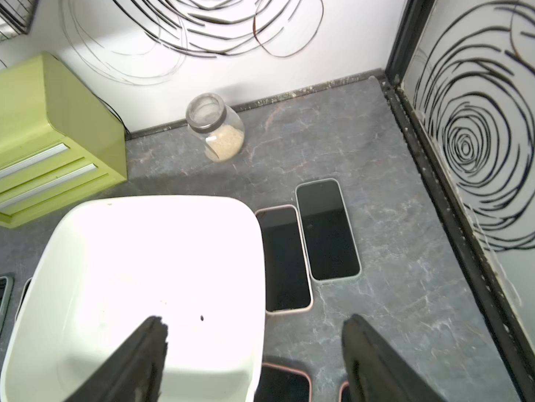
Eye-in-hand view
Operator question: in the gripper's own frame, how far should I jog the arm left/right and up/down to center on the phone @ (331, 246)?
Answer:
Aligning the claw with the phone @ (331, 246) in the tool frame takes 114 mm to the right and 155 mm down.
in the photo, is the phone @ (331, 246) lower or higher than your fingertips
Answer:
The phone @ (331, 246) is higher in the photo.
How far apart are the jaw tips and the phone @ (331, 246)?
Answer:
The fingertips are 305 mm from the phone @ (331, 246).
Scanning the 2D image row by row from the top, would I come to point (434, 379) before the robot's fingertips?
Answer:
No.
